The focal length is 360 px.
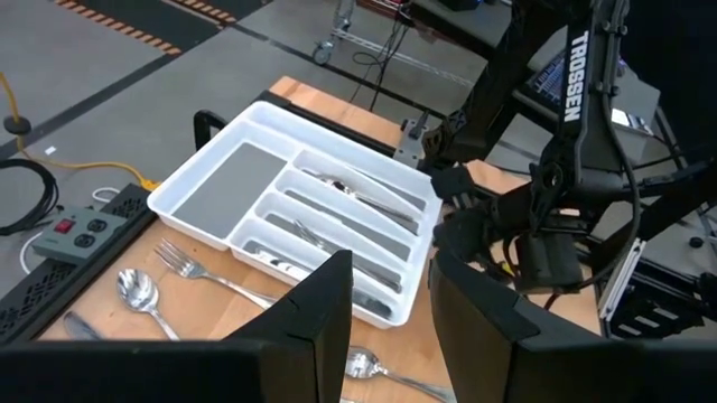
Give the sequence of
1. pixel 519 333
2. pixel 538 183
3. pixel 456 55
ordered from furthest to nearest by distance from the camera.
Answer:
pixel 456 55 > pixel 538 183 > pixel 519 333

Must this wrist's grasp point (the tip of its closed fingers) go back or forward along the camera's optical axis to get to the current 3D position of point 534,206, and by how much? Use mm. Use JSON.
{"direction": "forward", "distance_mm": 286}

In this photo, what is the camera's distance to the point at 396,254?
587mm

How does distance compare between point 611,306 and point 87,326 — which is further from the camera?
point 611,306

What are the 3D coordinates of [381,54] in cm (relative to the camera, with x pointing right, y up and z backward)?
(14.2, 107.4, -257.6)

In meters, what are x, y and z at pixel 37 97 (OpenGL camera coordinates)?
(-1.500, 0.497, -1.663)

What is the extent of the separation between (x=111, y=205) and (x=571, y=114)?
896mm

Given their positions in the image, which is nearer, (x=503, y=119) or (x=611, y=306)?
(x=611, y=306)

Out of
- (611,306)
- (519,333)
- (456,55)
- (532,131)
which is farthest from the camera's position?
(456,55)

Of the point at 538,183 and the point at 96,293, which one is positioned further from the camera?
the point at 96,293

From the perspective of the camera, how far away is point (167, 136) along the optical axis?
67.83 inches

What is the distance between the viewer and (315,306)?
7.0 cm

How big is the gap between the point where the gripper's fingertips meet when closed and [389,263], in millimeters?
465

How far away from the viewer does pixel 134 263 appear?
473 mm

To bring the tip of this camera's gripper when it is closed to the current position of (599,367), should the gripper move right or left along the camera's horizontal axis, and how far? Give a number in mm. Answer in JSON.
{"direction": "right", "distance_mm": 18}

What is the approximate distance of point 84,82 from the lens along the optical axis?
1.794m

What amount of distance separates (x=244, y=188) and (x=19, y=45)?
2.135 meters

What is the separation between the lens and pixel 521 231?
1.420ft

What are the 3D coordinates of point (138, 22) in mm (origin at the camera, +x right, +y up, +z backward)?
(-1367, 1118, -2200)

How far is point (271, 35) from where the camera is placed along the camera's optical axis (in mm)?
2521

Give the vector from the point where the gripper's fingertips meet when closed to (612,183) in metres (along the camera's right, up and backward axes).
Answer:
(0.241, 0.041, -0.250)

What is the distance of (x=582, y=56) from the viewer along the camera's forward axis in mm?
369

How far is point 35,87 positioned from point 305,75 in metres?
1.360

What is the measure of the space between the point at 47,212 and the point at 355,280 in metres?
1.413

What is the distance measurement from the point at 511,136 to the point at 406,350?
86.24 inches

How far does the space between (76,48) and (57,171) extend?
89.2cm

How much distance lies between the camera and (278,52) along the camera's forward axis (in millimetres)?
2411
